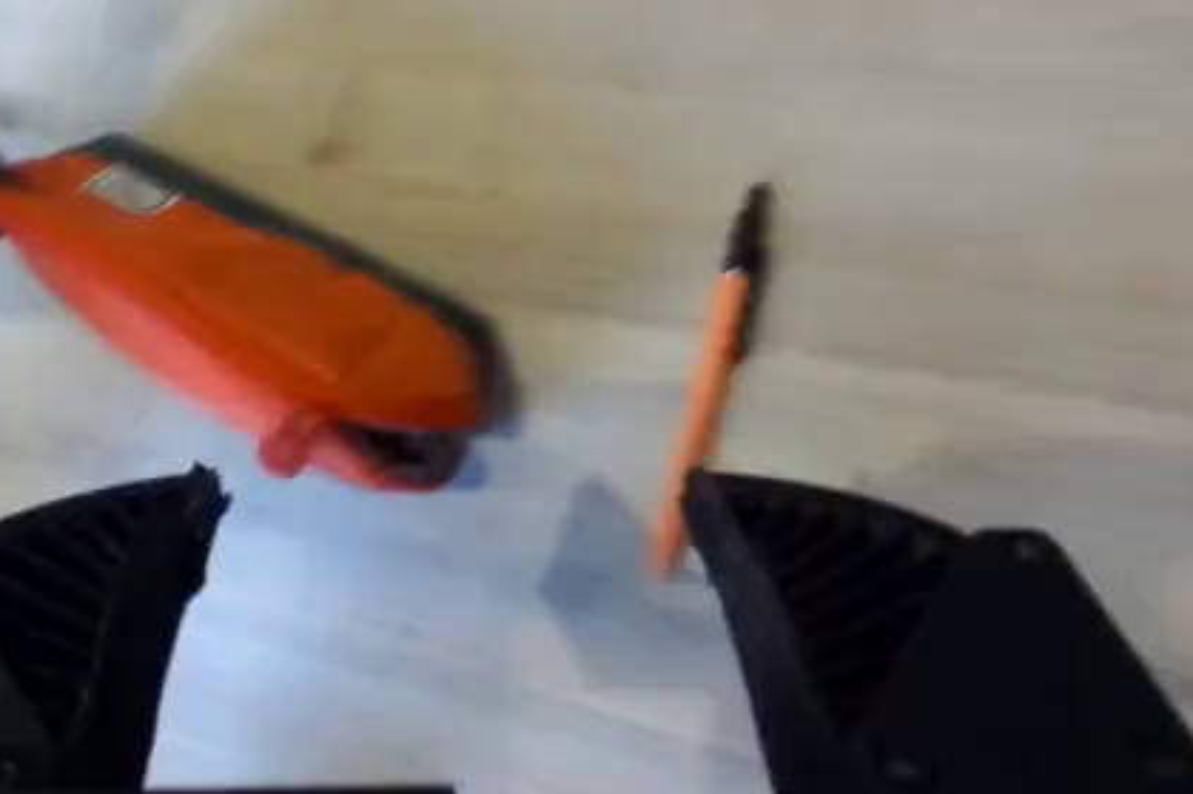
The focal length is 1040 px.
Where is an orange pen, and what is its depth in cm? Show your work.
Location: (750, 240)
Endpoints: (664, 574), (766, 185)
Apparent size = √((766 - 664)² + (574 - 185)²) = 402 px
Real size ≈ 14.7 cm
Depth = focal length × real size / apparent size = 1040 × 14.7 / 402 = 38.0 cm
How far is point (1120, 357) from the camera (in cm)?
34.0
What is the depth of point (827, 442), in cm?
37.0
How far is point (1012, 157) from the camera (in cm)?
35.6
